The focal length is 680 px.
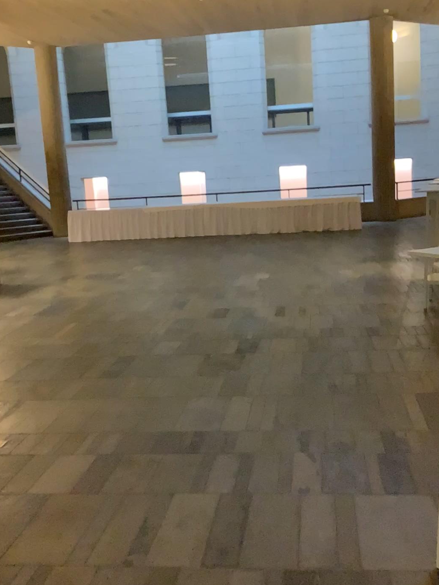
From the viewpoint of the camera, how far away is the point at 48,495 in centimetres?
327

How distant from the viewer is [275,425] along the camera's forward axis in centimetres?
398

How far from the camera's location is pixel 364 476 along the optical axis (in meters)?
3.24

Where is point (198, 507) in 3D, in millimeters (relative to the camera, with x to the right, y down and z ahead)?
(-93, 964, 3064)

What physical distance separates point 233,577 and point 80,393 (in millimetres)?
2423

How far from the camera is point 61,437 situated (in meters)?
3.96

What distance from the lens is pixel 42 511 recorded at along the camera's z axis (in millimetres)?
3123

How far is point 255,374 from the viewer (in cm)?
496

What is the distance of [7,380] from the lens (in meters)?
5.02

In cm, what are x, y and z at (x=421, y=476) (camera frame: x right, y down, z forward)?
(95, 86, 318)

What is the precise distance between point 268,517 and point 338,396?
5.15ft

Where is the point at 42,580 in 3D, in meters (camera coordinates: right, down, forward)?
(-0.67, 1.09, 2.60)

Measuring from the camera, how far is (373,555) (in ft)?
8.53

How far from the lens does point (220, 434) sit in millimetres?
3889
